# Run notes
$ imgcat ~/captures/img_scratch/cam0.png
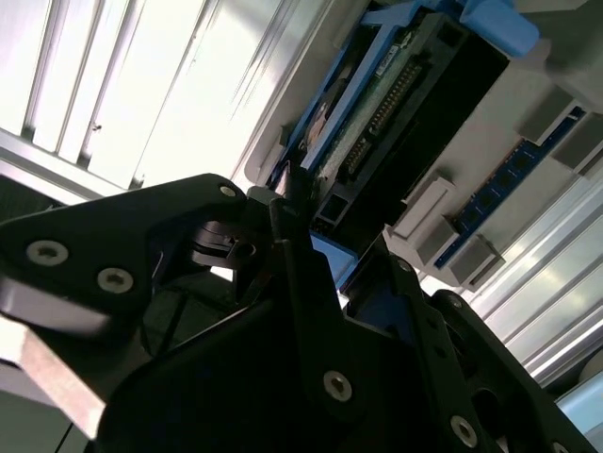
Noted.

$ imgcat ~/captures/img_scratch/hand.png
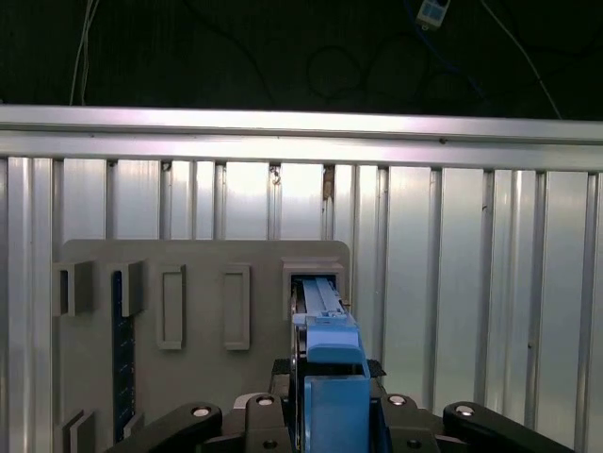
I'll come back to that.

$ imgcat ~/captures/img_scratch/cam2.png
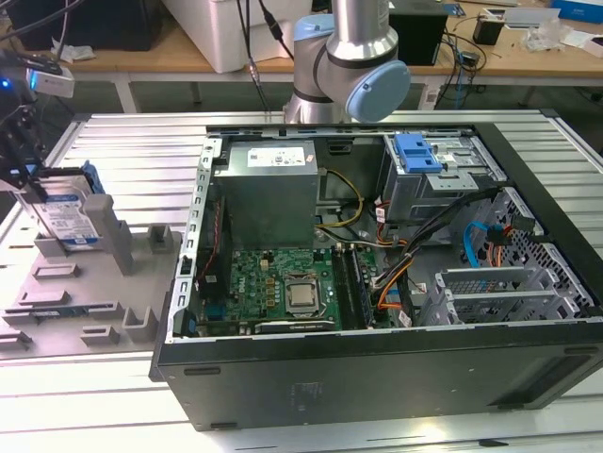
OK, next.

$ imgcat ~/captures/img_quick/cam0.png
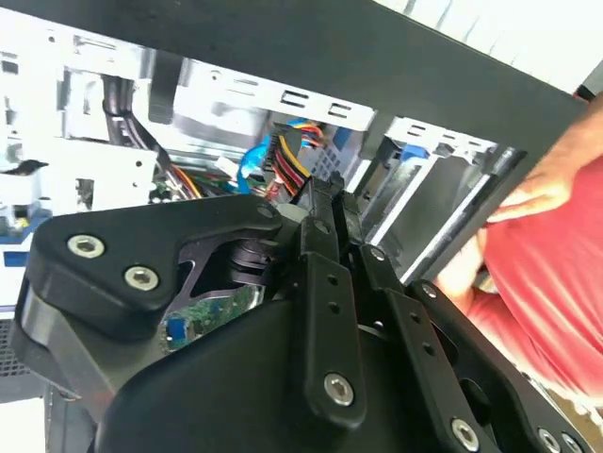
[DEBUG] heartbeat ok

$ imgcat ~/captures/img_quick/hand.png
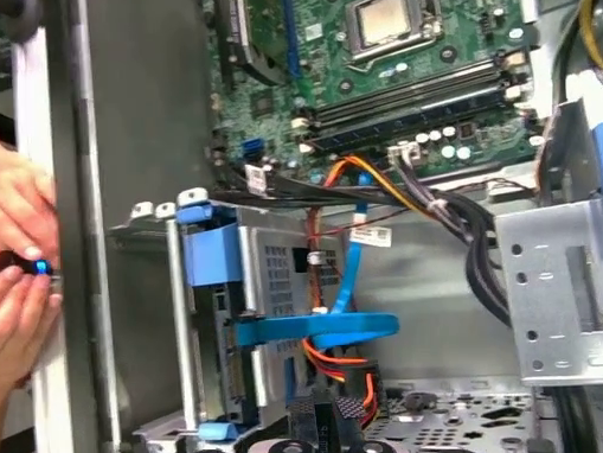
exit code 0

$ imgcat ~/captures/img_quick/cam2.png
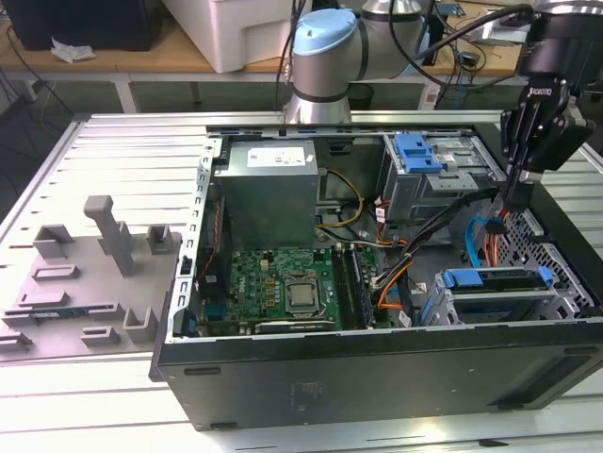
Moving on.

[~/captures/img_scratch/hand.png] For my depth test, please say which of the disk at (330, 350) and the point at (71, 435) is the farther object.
the point at (71, 435)
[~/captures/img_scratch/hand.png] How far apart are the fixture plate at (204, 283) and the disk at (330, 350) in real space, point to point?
15.9 cm
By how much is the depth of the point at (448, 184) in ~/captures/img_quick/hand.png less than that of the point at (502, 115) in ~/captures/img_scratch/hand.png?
79.5 cm
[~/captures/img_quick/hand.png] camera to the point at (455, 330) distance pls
33.0 cm
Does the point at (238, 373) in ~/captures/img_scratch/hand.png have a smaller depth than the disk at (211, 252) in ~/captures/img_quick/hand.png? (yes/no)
no
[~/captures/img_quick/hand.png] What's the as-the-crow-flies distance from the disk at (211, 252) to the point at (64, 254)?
8.6 cm
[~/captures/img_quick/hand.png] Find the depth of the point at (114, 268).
28.0 cm
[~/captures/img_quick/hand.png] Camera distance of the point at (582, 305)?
15.8 cm
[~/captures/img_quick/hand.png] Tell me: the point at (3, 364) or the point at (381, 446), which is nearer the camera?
the point at (381, 446)
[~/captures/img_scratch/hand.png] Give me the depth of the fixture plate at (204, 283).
26.5 cm
